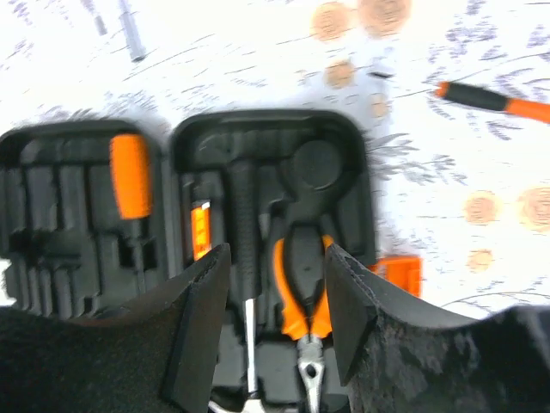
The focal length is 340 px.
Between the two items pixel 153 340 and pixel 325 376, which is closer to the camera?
pixel 153 340

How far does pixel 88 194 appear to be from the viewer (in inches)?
10.56

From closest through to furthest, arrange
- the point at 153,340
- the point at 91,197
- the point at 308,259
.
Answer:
the point at 153,340, the point at 308,259, the point at 91,197

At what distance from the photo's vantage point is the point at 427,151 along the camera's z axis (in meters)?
0.24

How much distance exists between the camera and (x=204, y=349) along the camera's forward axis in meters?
0.10

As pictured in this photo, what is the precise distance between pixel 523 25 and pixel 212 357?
28.2cm

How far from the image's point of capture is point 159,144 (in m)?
0.28

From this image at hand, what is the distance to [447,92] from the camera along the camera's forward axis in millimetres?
229

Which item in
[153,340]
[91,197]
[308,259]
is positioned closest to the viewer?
[153,340]

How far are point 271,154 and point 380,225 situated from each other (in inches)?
3.88

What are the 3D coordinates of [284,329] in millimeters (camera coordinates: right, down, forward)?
(5, 89, 250)

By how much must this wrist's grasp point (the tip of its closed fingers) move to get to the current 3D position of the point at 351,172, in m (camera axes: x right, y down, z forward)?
(0.051, -0.045, 0.085)

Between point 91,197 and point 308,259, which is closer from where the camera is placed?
point 308,259

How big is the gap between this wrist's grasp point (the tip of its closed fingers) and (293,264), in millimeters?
100

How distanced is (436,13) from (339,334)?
0.773ft

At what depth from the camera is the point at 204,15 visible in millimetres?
259

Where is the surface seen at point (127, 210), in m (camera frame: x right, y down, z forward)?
(-0.114, 0.000, 0.253)

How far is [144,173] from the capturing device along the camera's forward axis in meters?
0.25

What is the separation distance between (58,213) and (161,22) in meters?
0.17

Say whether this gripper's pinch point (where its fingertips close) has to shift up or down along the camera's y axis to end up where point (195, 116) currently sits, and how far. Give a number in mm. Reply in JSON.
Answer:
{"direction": "up", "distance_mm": 84}

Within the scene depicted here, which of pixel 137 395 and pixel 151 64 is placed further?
pixel 151 64

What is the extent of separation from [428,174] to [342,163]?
67 millimetres

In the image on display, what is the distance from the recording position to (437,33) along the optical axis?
0.23 m

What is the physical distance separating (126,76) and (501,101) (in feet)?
0.93

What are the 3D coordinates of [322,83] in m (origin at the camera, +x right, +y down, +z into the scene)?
(0.033, -0.095, 0.251)

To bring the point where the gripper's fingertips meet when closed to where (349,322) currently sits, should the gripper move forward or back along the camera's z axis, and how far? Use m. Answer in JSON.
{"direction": "back", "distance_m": 0.054}

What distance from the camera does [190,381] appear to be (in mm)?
85
